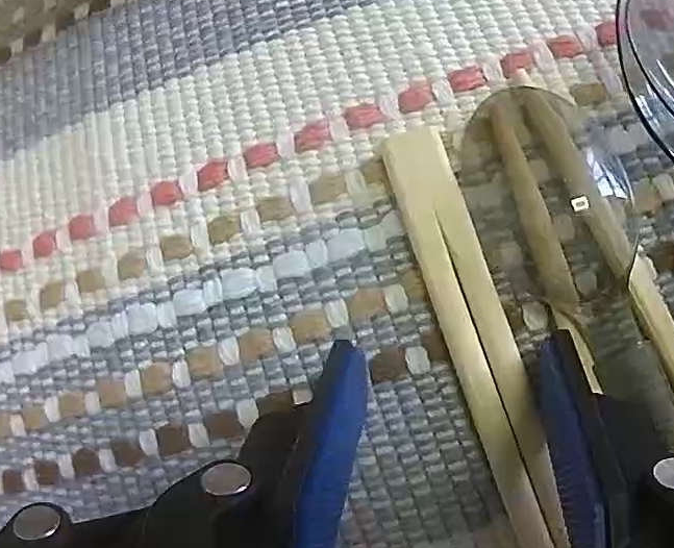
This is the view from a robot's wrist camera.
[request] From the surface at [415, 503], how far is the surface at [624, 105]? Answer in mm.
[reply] About 102 mm, straight-line.
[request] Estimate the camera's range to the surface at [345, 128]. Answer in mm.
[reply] 148 mm, roughly.
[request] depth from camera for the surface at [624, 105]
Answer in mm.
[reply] 135 mm or so.
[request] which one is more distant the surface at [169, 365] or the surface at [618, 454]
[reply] That's the surface at [169, 365].
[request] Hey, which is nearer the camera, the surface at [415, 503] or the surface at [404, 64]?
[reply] The surface at [415, 503], it seems.
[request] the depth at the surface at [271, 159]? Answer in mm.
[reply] Roughly 150 mm.
